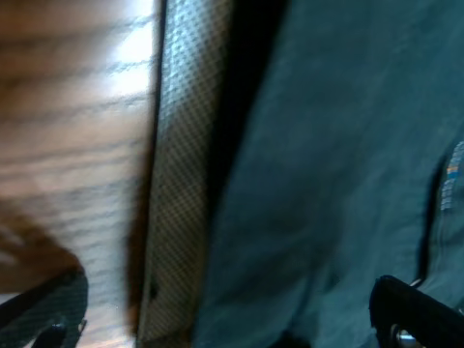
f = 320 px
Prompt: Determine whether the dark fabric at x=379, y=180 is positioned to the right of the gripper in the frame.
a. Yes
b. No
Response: a

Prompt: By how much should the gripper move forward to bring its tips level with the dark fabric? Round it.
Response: 2 inches

